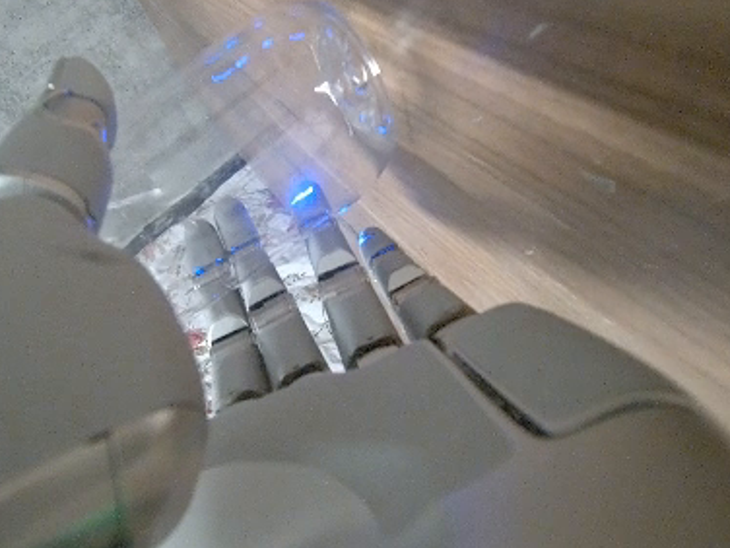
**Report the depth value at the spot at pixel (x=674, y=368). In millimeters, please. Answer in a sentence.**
From where the picture was taken, the spot at pixel (x=674, y=368) is about 135 millimeters away.

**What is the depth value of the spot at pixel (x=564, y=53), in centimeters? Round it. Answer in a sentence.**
The spot at pixel (x=564, y=53) sits 10 centimeters from the camera.

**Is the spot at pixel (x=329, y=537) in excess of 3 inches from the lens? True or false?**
false

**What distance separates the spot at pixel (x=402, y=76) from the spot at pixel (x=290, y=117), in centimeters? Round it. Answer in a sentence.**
The distance separating the spot at pixel (x=402, y=76) and the spot at pixel (x=290, y=117) is roughly 4 centimeters.

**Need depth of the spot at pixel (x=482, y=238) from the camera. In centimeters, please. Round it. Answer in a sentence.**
Along the camera's viewing axis, the spot at pixel (x=482, y=238) is 18 centimeters out.

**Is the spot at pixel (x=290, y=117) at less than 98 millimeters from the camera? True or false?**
false

